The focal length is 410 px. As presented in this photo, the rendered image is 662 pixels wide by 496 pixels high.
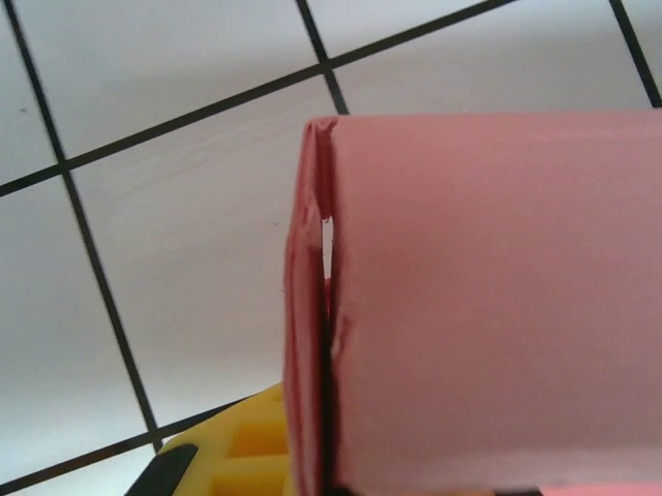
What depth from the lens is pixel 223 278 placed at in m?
0.141

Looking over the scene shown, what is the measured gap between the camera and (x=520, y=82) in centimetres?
13.8

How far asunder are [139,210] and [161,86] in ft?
0.147

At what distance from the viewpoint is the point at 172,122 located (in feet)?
0.471

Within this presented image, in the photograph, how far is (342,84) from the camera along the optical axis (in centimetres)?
14.1

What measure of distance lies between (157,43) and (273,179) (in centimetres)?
6.5

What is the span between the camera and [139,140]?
0.473 feet

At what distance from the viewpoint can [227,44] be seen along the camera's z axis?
0.143m

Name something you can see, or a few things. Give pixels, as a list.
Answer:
- box (486, 310)

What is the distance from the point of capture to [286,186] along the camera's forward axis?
0.463 feet

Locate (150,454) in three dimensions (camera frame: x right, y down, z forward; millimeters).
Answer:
(-62, 71, 141)

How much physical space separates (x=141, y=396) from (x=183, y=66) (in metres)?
0.117

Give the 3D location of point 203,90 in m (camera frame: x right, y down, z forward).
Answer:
(-0.044, -0.056, 0.143)

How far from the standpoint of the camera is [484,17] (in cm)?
14.0

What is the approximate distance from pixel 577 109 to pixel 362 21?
0.079 meters
